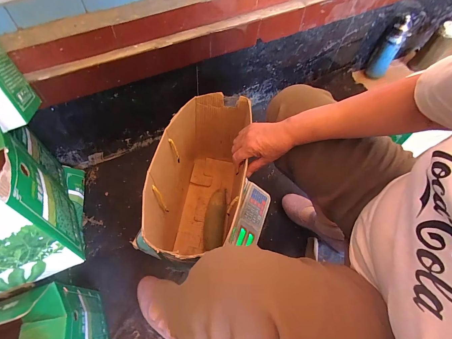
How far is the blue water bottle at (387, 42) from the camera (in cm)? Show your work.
Edge pixels: (409, 13), (370, 79)
Physical span ≈ 31.8 cm
Span in pixels = sqrt((409 - 370)^2 + (79 - 13)^2) = 77 px
Focal length ≈ 240 px
Depth = focal length * physical span / span in pixels = 240 * 31.8 / 77 = 99.1 cm
